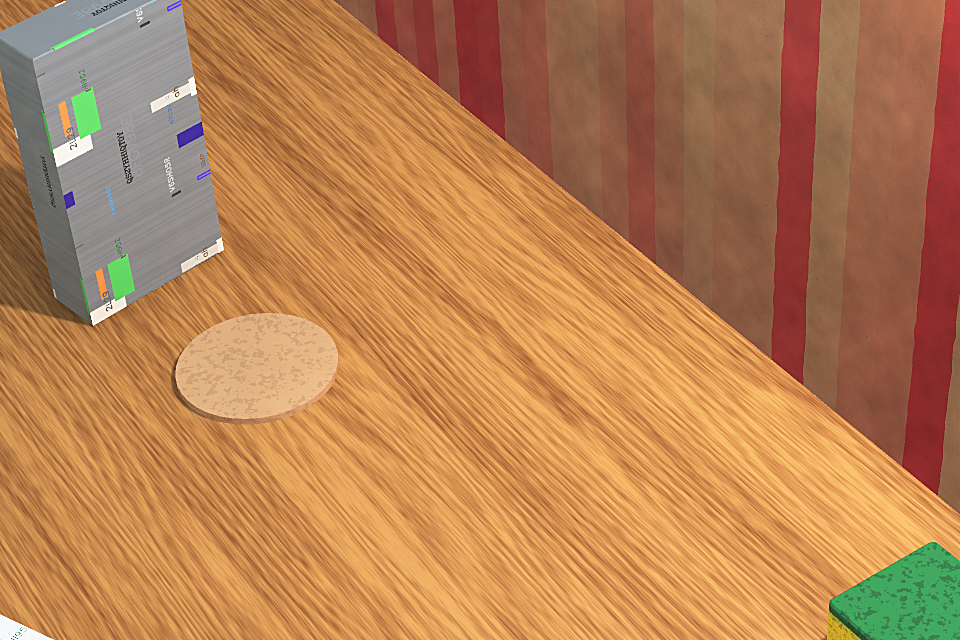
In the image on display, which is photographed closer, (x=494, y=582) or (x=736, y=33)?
(x=494, y=582)

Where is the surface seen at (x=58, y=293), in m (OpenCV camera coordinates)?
(-0.239, -0.015, 1.190)

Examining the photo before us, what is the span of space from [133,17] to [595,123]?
65.8 centimetres

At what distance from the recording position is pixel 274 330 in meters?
1.158

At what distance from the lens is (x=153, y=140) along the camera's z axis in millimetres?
1148

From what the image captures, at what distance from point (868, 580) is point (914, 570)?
22mm

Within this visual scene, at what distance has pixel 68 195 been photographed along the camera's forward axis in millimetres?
1122

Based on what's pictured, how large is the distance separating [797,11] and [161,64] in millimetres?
472

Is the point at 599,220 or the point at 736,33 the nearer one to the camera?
the point at 599,220

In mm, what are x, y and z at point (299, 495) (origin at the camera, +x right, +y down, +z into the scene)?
(-91, 89, 1060)

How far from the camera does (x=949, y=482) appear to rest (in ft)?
4.783

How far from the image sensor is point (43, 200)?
114.2 centimetres

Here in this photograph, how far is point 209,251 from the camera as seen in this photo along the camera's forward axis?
3.989 feet

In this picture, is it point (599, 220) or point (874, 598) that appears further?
point (599, 220)

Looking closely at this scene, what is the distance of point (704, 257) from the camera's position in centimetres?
163.0

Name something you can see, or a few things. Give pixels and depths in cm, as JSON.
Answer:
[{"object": "coaster", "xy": [257, 368], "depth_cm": 113.3}]

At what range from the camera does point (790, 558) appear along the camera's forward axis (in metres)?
1.005

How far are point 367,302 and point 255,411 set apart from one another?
0.355 ft
